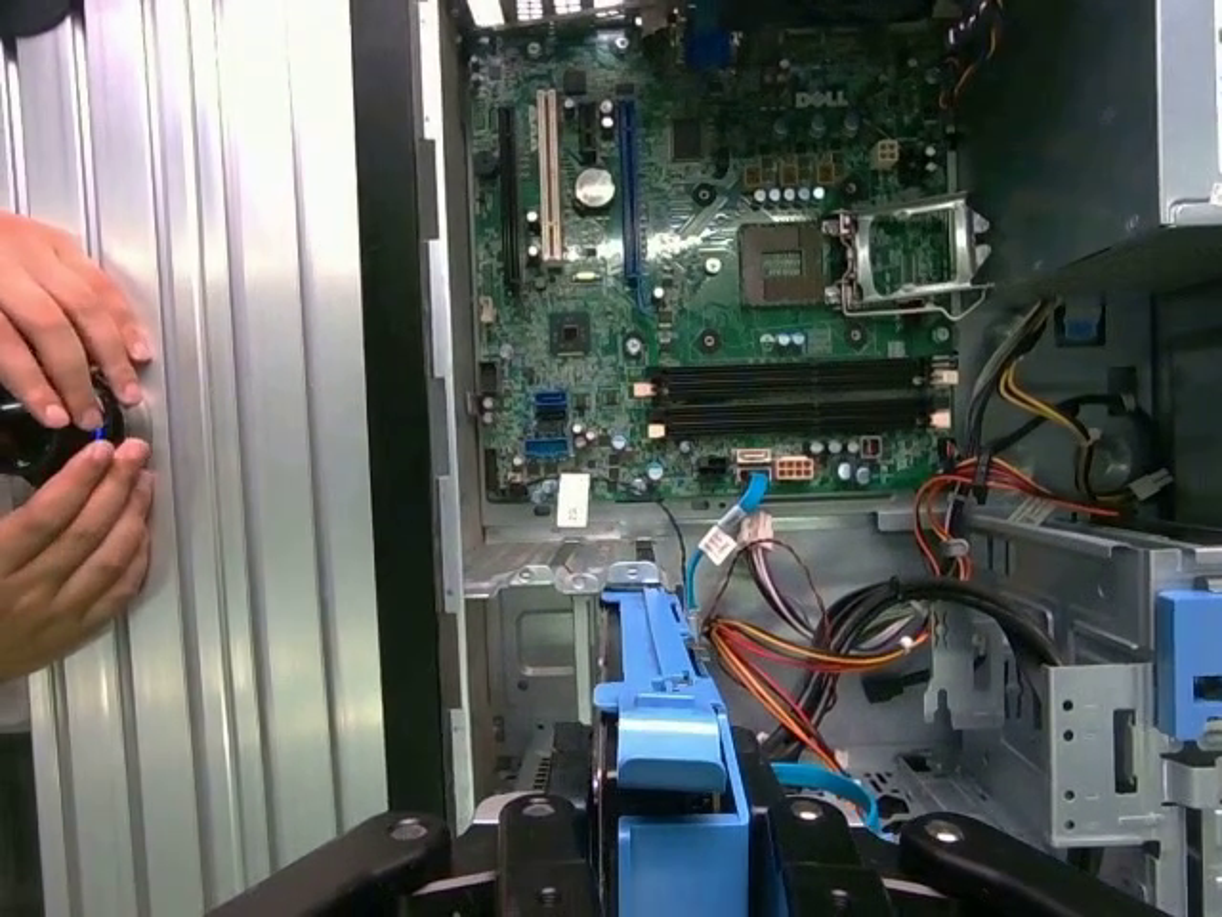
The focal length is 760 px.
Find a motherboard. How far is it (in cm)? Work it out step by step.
Pixel: (707, 268)
Endpoints: (715, 65), (715, 495)
Size in the image = 495 - 65 = 430 px
Actual size ≈ 22.2 cm
Distance from the camera = focal length × actual size / size in the image = 760 × 22.2 / 430 = 39.2 cm
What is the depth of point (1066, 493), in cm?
39.3
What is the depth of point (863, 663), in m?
0.34
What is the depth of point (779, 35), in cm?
38.4
